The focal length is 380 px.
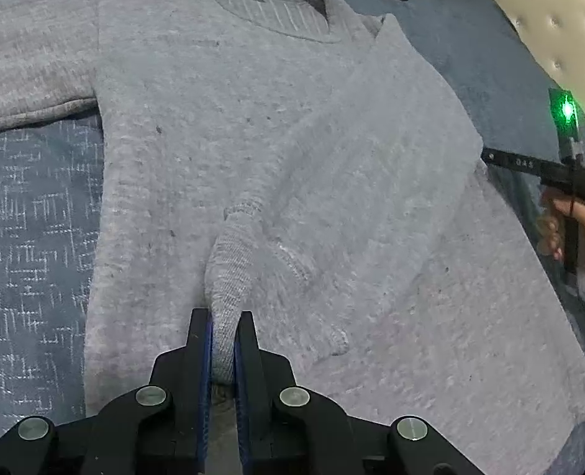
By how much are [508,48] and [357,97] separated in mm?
799

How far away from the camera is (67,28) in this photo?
0.235m

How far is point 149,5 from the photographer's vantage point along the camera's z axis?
11.03 inches

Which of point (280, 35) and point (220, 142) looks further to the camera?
point (280, 35)

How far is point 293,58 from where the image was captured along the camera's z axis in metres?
0.342

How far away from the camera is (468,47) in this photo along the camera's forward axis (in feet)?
2.198

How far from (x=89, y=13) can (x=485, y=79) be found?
0.651 m

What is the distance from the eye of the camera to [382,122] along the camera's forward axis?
343 mm

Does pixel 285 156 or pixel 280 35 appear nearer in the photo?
pixel 285 156

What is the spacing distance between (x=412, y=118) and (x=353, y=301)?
0.225 metres

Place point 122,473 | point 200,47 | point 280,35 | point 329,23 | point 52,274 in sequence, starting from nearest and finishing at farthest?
point 122,473
point 52,274
point 200,47
point 280,35
point 329,23

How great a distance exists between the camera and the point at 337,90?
13.39 inches

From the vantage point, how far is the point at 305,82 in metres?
0.329

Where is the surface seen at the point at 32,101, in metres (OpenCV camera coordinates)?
(-0.162, -0.087, 0.191)

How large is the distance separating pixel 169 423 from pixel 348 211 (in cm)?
21.3

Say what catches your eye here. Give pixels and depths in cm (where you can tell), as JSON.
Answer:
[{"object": "grey knit sweater", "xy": [194, 119], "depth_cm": 24.3}, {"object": "folded sleeve", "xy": [228, 287]}]

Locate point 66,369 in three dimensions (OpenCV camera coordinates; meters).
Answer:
(-0.107, 0.067, 0.156)

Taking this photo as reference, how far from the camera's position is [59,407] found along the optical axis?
14.5 centimetres
